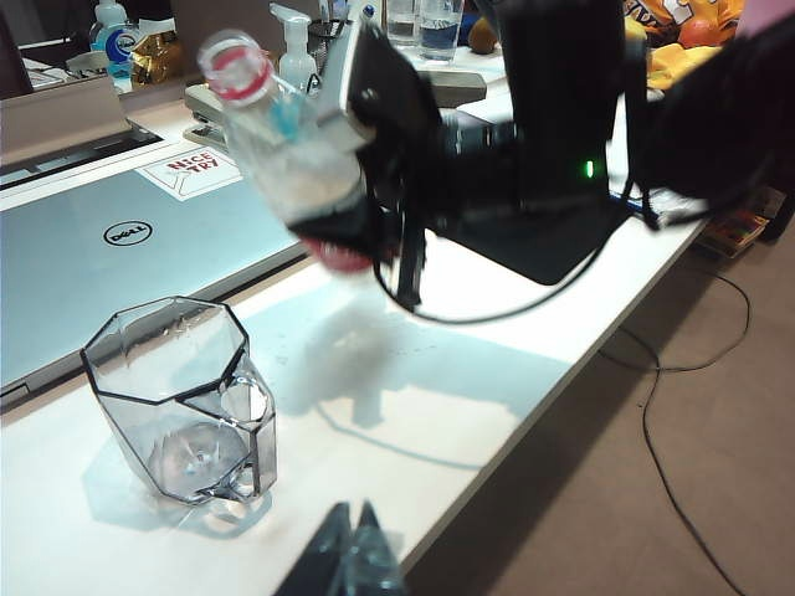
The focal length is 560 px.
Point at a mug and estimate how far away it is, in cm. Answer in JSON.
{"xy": [188, 397], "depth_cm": 26.8}
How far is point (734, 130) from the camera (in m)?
0.26
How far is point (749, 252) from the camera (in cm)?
217.8
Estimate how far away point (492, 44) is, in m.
1.05
